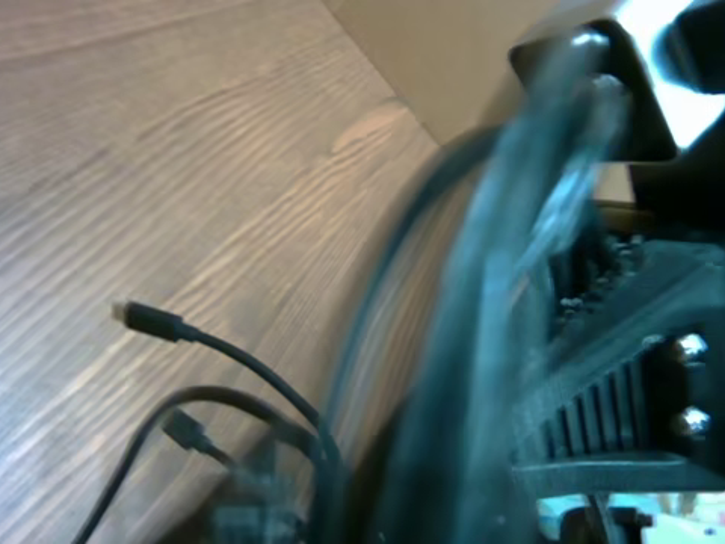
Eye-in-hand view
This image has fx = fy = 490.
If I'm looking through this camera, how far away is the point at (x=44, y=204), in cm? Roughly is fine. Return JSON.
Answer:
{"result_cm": 34}
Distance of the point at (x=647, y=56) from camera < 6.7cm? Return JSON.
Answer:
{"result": false}
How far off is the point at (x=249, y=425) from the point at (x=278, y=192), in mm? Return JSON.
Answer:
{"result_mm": 240}
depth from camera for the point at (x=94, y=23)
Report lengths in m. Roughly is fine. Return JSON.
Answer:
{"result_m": 0.44}
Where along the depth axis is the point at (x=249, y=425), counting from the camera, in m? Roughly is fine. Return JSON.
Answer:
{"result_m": 0.38}
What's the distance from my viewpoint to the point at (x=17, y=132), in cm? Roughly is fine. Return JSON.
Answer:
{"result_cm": 35}
